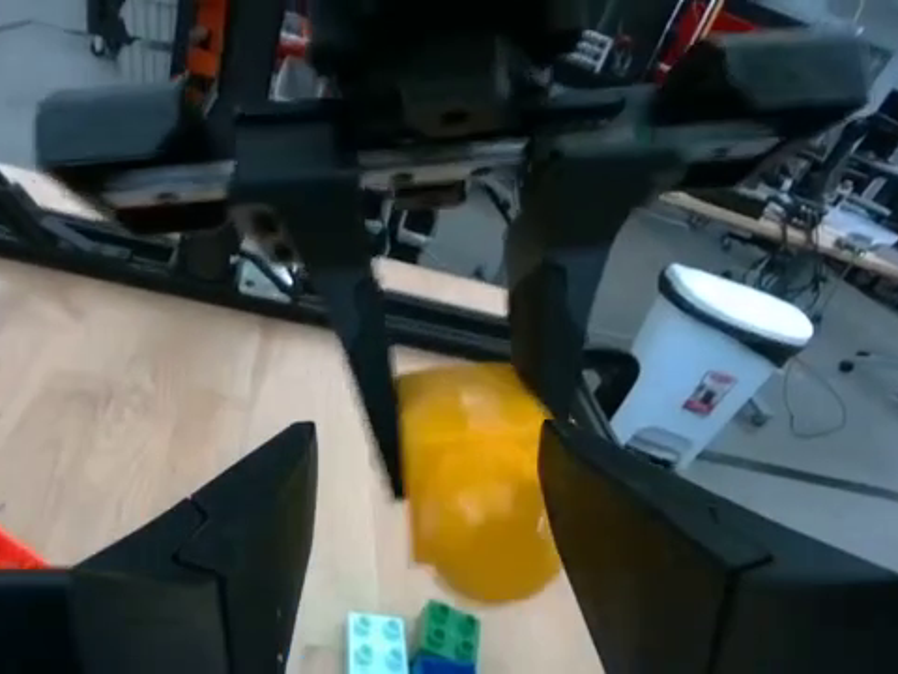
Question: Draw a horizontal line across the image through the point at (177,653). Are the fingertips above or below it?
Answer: above

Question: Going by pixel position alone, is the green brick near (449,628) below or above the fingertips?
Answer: below

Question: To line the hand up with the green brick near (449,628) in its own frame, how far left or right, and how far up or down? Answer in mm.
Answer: right by 33 mm, then down by 204 mm

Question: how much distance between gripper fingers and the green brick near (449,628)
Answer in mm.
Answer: 259 mm

